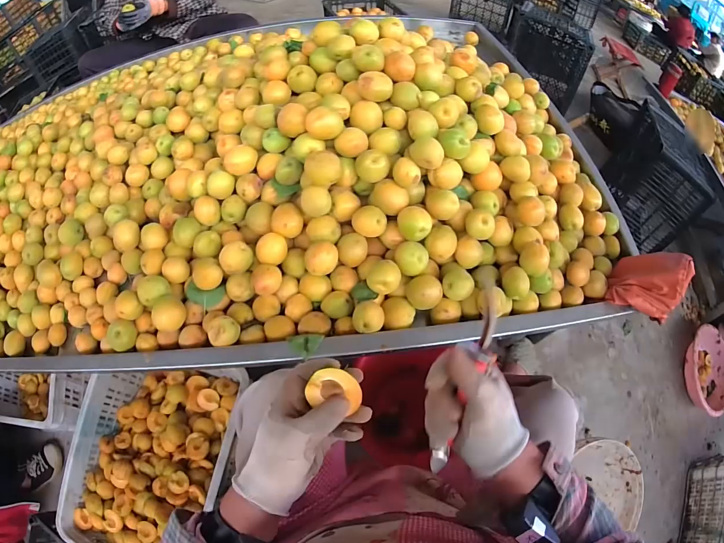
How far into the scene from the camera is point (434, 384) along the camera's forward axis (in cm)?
30.2

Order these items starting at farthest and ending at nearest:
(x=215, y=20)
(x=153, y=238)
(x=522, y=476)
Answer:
(x=215, y=20) > (x=153, y=238) > (x=522, y=476)

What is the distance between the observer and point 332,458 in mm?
431

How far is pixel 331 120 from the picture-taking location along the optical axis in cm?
44.9

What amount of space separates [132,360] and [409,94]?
22.44 inches

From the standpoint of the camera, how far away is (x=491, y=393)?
272mm

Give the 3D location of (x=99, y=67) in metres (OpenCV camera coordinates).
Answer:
(-0.988, -0.856, 0.956)

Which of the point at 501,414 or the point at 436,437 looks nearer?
the point at 501,414

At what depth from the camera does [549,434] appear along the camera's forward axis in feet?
1.308

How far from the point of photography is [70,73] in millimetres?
1286

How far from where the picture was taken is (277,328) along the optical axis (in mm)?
480

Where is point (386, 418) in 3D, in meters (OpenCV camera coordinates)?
(0.063, 0.333, 0.772)

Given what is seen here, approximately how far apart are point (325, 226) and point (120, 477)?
66.4 cm

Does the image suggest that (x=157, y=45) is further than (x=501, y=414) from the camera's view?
Yes

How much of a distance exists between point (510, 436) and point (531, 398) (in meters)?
0.214

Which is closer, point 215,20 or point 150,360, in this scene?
point 150,360

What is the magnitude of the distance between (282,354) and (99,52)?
4.799 feet

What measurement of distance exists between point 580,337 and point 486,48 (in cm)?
93.6

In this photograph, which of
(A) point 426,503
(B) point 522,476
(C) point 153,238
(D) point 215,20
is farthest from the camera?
(D) point 215,20

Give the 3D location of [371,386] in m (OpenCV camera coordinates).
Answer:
(0.025, 0.265, 0.803)

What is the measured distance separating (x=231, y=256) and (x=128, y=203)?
0.305 m

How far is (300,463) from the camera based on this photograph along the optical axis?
26.5 cm

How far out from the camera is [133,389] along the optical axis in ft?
2.294
